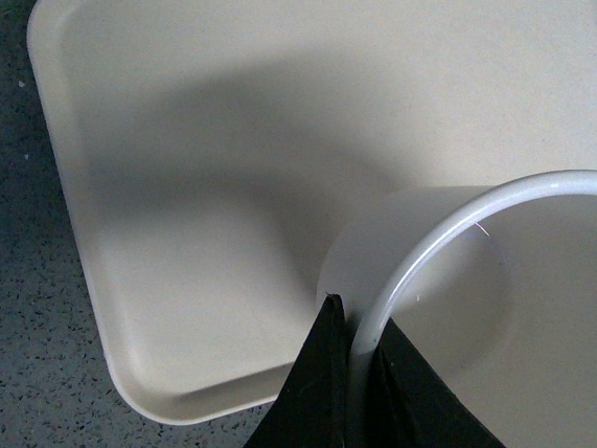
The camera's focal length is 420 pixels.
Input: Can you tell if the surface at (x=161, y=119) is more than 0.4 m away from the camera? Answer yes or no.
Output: no
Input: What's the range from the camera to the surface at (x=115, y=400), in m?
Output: 0.185
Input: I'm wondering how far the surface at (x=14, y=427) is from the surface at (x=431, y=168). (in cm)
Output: 21.9
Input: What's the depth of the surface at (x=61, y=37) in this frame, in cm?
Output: 19.5
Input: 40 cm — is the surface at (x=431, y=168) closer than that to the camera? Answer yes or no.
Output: yes
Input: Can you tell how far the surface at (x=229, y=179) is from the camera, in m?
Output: 0.193
